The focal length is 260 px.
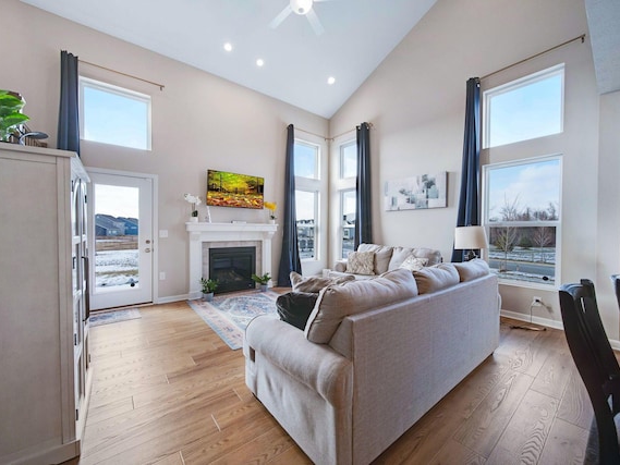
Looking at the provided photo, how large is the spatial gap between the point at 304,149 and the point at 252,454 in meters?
5.63

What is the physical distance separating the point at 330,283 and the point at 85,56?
4.69 metres

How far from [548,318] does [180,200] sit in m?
5.57

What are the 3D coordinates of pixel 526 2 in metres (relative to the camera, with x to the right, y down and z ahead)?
(2.87, -3.05, 3.54)

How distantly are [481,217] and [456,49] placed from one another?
2729mm

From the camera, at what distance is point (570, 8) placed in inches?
127

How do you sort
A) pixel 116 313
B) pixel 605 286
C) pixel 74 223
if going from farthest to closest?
1. pixel 116 313
2. pixel 605 286
3. pixel 74 223

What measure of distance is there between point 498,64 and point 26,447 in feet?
19.6

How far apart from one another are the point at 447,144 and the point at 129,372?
5.10 meters

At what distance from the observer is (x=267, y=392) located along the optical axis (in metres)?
1.72

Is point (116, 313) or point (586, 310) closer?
point (586, 310)

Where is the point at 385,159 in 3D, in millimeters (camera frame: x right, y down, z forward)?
(1485, -1452, 5255)

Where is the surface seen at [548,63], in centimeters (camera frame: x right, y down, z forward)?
(304, -216, 340)

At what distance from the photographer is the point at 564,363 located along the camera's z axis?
2.45 metres

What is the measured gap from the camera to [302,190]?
6025 millimetres

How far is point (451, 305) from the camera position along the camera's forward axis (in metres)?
1.87

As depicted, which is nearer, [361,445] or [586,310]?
[586,310]

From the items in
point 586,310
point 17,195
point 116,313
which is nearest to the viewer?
point 586,310

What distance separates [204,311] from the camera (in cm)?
380

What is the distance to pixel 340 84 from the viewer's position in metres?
5.52

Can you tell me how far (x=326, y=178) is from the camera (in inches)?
252

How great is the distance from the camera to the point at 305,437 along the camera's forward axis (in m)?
1.40

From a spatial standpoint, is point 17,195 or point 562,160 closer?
point 17,195
